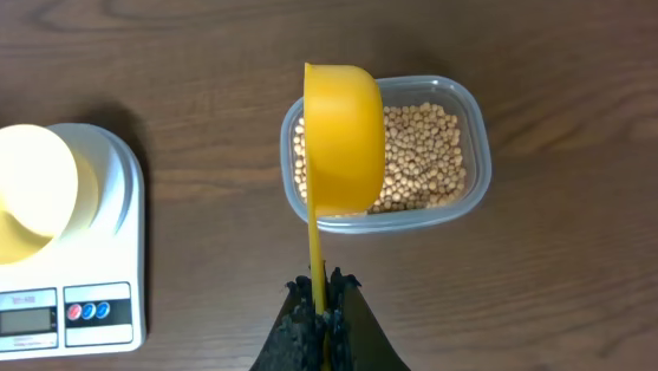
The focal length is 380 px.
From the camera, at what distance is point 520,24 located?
15.43 inches

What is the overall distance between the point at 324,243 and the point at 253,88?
0.583 feet

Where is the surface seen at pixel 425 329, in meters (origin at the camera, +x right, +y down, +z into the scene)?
(0.084, 0.125, 0.340)

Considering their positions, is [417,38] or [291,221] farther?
[417,38]

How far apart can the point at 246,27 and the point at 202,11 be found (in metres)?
0.058

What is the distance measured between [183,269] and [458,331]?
0.257m

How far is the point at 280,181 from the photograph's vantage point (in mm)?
375

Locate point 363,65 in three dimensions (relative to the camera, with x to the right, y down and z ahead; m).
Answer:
(0.035, -0.124, 0.393)

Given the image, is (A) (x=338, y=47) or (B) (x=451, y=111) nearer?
(B) (x=451, y=111)

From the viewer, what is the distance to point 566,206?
0.352 m

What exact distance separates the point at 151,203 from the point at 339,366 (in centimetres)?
36.4

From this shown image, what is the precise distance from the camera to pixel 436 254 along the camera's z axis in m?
0.352

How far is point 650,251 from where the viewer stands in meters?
0.340

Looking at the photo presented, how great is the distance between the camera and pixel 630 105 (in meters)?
0.367

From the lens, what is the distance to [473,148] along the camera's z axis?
11.87 inches

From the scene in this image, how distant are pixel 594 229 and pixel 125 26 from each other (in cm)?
52.4

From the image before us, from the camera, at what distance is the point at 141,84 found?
0.408 metres

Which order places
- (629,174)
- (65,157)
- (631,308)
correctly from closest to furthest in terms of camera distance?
(65,157) → (631,308) → (629,174)

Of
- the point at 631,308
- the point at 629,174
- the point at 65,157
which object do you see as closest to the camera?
the point at 65,157

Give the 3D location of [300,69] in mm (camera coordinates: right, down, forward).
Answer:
(-30, -122, 398)

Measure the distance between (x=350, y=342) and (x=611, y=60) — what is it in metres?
0.438

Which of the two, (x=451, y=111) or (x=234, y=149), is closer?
(x=451, y=111)

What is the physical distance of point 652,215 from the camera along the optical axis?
1.135 ft
